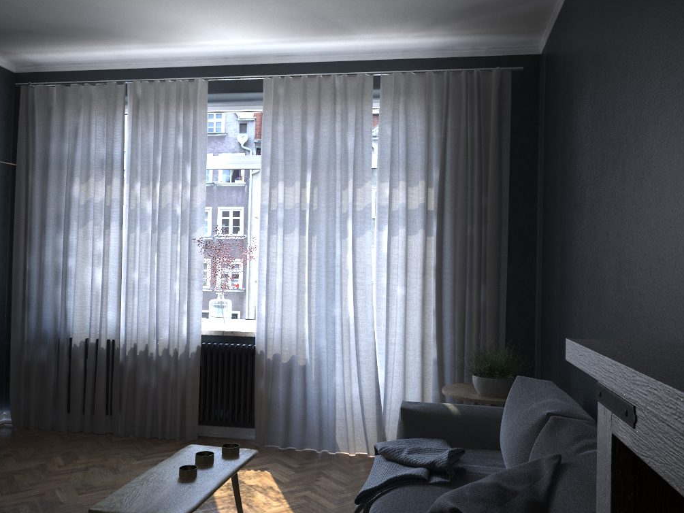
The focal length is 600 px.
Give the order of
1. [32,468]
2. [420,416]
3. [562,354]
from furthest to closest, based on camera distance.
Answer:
[32,468]
[562,354]
[420,416]

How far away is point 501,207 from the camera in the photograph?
4.27 m

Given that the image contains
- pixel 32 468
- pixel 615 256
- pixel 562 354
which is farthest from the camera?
pixel 32 468

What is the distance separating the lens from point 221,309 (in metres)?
4.75

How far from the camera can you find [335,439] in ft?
14.2

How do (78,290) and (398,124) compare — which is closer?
(398,124)

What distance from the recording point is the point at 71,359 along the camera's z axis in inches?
189

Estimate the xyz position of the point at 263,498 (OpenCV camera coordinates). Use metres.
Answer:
(-0.45, 1.38, 3.42)

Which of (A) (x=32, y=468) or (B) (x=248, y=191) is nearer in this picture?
(A) (x=32, y=468)

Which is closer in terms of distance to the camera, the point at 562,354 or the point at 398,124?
the point at 562,354

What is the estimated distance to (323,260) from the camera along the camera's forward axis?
4.47m

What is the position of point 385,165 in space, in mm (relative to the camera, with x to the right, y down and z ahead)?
(319, -664, 4427)

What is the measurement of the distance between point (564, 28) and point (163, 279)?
327 cm

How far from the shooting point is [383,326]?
4378 millimetres

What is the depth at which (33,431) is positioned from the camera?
475cm

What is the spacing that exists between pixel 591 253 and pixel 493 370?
40.5 inches

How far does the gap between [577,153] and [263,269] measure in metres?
2.37

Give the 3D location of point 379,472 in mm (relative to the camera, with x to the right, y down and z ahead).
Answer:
(173, 999, 2773)

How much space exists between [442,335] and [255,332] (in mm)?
1435

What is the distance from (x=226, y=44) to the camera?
4553mm

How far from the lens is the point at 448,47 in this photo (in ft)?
14.8

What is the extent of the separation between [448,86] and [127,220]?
8.66ft

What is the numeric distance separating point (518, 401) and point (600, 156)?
1155mm
